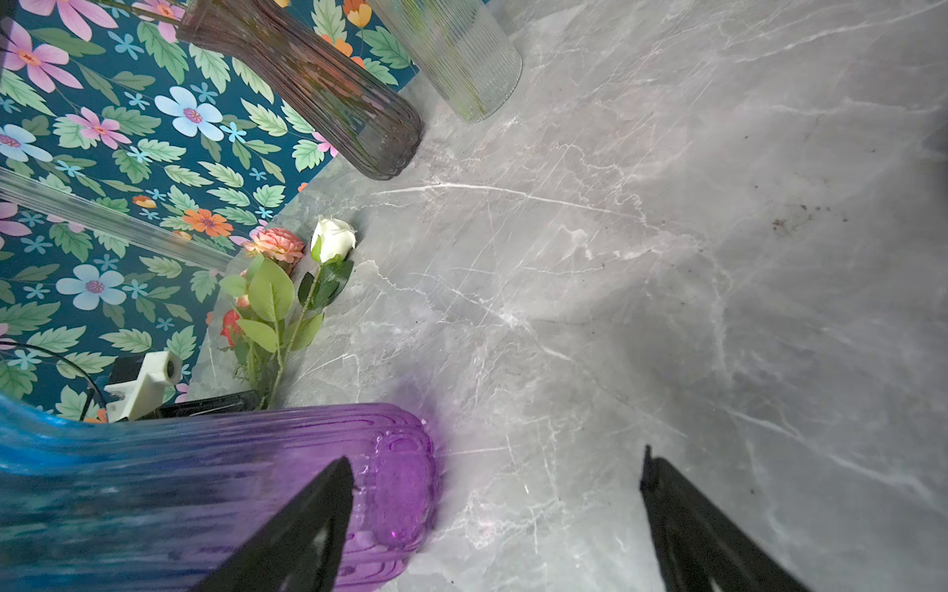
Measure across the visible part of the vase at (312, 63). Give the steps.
Actual size ≈ 7.2 cm
Opposite edges: (285, 101), (328, 43)
Apparent size = √((328 - 285)² + (101 - 43)²) = 72 px
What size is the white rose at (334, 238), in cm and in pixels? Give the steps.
Actual size ≈ 5.1 cm
Opposite edges: (326, 261), (341, 220)
Apparent size = √((341 - 326)² + (261 - 220)²) = 44 px
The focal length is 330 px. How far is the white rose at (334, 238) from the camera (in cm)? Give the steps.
Distance from the camera = focal length · actual size / apparent size = 330 · 5.1 / 44 = 38.2 cm
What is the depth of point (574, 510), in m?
0.175
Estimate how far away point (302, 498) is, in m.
0.074
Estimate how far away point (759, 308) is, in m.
0.158
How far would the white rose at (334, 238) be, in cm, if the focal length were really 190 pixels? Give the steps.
Distance from the camera = focal length · actual size / apparent size = 190 · 5.1 / 44 = 22.0 cm
